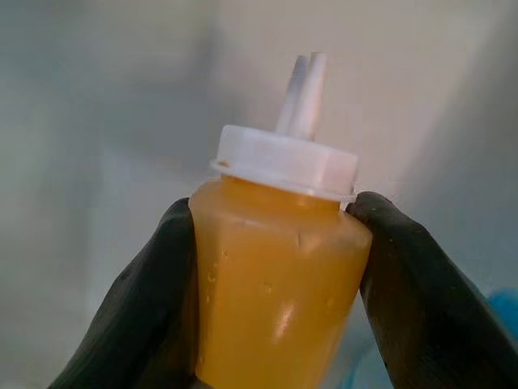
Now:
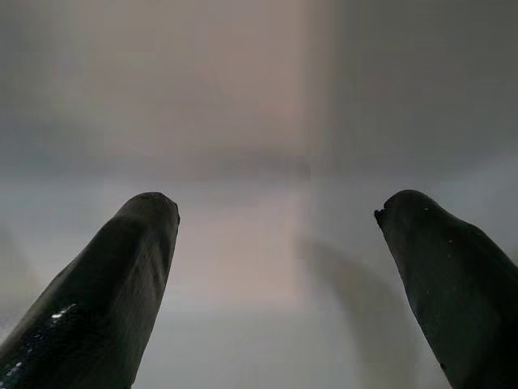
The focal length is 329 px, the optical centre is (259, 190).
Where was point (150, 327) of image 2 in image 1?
on the gripper
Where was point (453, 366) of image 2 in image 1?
on the gripper
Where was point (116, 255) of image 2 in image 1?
on the gripper
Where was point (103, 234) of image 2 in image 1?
on the gripper
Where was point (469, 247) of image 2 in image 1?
on the gripper
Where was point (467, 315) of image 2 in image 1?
on the gripper
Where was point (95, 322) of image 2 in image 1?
on the gripper
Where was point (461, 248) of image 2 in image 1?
on the gripper
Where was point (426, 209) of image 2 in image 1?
on the gripper
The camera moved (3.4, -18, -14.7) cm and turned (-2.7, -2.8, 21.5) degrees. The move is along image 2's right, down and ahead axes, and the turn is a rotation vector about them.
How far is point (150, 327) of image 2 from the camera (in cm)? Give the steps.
Same point in image 1: it moves with the camera, so can't triangulate
Estimated depth ≈ 7.9 cm
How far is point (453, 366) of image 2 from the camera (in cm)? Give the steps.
Same point in image 1: it moves with the camera, so can't triangulate
Estimated depth ≈ 6.8 cm
